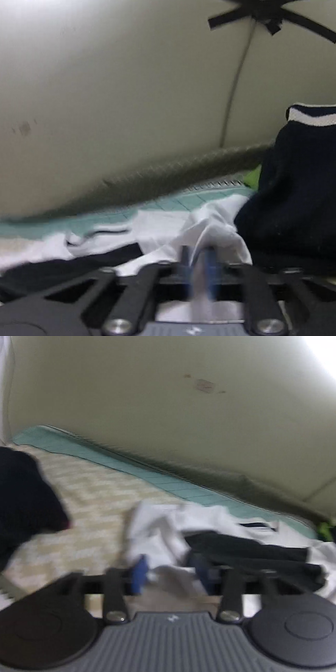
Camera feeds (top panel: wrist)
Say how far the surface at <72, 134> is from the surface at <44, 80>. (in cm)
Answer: 11.4 cm
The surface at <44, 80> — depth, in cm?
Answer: 40.7 cm
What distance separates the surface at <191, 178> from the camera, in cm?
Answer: 37.7 cm
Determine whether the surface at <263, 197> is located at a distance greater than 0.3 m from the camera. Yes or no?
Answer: No
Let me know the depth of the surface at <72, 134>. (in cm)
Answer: 43.5 cm
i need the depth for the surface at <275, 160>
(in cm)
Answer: 23.8 cm
